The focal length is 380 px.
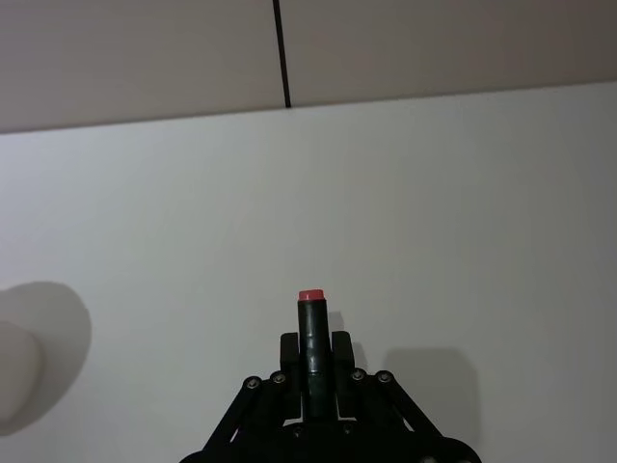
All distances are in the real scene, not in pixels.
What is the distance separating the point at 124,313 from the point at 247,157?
0.138 metres

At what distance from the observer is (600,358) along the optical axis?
22.5 cm

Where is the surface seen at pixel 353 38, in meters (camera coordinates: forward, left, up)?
(0.276, -0.035, 0.142)

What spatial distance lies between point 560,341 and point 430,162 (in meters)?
0.145

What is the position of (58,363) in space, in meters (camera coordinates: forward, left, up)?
(0.222, 0.146, -0.078)

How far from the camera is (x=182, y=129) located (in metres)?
0.305

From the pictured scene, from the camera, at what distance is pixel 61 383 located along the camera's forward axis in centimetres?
21.8

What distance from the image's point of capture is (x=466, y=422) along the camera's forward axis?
0.211 metres

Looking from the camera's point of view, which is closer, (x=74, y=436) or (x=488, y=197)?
(x=74, y=436)

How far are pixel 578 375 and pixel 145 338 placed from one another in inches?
10.19

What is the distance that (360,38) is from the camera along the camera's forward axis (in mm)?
276

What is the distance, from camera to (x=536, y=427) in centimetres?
21.0

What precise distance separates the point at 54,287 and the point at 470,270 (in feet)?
0.886

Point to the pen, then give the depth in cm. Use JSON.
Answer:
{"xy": [310, 323], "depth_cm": 15.7}

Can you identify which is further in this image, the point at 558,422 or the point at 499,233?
the point at 499,233

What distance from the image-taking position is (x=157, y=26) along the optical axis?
25.8 cm

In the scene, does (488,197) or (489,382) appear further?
(488,197)

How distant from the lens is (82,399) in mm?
214
